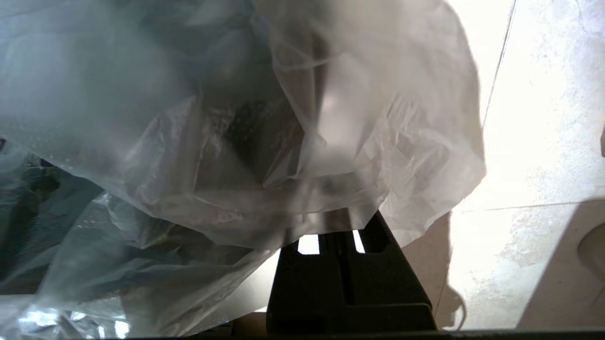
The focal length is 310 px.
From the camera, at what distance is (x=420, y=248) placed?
0.487 m

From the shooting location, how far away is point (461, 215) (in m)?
0.457

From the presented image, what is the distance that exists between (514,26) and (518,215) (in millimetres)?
280

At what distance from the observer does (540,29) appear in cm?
32.8

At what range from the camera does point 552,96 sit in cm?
36.8

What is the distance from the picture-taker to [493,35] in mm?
329

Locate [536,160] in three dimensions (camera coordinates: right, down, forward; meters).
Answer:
(0.320, -0.015, 0.415)

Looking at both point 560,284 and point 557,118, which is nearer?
point 557,118

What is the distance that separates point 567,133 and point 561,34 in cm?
13.4

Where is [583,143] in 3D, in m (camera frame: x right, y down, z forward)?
(0.375, -0.038, 0.403)

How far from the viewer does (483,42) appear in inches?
13.07

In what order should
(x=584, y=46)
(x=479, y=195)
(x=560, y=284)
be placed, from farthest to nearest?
1. (x=560, y=284)
2. (x=479, y=195)
3. (x=584, y=46)

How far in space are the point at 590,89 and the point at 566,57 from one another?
0.059m

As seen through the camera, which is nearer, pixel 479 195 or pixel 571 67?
pixel 571 67

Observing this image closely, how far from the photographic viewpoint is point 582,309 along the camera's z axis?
0.586m

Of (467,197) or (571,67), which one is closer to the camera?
(571,67)

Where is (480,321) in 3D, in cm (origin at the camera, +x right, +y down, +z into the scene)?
(34.9, 29.6, 59.5)

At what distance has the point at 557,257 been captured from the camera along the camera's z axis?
513 mm

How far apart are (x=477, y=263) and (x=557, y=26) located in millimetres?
362

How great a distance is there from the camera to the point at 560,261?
51.8 centimetres

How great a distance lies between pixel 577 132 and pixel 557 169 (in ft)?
0.182

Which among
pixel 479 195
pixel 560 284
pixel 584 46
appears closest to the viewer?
pixel 584 46

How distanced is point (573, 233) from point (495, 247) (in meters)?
0.124
